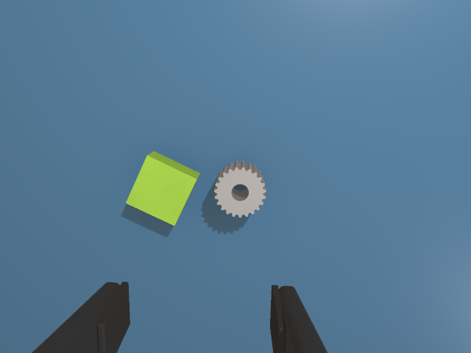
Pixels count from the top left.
<question>How far to the left or right of where the gripper is pointing is the block? No need to be exact.</question>
<answer>Left by 31 millimeters</answer>
<question>Along the approach direction, how far is the gear past the fingertips? No need to be exact.</question>
<answer>111 millimeters</answer>
<question>The surface at (63, 131): how do the jaws need to move on all three axes to get there? No need to be exact.</question>
<answer>Left by 91 millimeters, up by 35 millimeters, forward by 129 millimeters</answer>
<question>Depth of the block from the viewer? No need to be exact.</question>
<answer>221 millimeters</answer>
<question>How far away does the surface at (424, 265) sit from the point where this was shot? No need to be exact.</question>
<answer>244 millimeters</answer>
<question>Gripper needs to go left or right to reach the gear?</question>
<answer>Right</answer>
<question>Under 100 millimeters from my fingertips to the surface at (458, 268)? (yes/no)</question>
<answer>No</answer>
